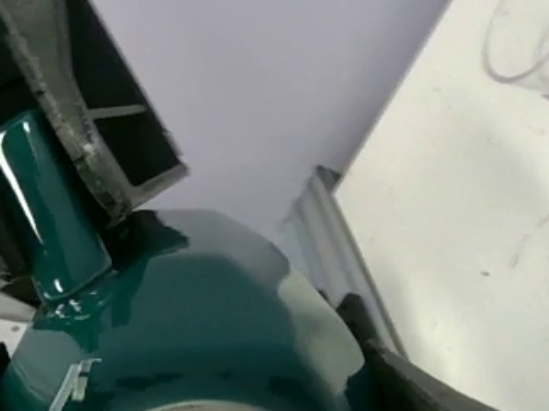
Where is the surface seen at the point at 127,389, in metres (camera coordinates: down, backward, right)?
(0.025, -0.088, -0.020)

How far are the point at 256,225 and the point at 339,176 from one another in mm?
114

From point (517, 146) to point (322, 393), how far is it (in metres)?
0.433

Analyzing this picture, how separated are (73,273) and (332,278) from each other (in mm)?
553

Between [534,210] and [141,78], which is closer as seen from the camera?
[534,210]

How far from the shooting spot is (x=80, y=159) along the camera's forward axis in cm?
12.7

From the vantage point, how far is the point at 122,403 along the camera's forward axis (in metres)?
0.086

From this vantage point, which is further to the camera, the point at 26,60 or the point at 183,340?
the point at 26,60

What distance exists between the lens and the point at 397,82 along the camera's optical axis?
716mm

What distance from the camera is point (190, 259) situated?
117mm

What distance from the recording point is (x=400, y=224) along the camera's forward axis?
597 mm

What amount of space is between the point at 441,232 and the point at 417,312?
0.065 m

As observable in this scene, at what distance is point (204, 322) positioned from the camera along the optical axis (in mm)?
99

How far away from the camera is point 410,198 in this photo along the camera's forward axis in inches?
23.41

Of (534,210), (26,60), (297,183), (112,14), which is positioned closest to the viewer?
(26,60)

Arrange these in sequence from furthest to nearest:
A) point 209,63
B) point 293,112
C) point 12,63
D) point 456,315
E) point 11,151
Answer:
point 293,112 > point 209,63 > point 456,315 > point 12,63 > point 11,151

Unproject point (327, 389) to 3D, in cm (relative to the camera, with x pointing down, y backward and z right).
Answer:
(2.7, -9.8, 0.8)

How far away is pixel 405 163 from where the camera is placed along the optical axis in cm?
61.8

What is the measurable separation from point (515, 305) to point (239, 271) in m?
0.371

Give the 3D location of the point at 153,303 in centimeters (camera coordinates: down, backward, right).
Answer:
(1.5, -10.3, -1.9)

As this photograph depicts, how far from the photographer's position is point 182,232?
0.131 m

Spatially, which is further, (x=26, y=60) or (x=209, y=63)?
(x=209, y=63)

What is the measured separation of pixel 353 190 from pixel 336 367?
1.925 ft
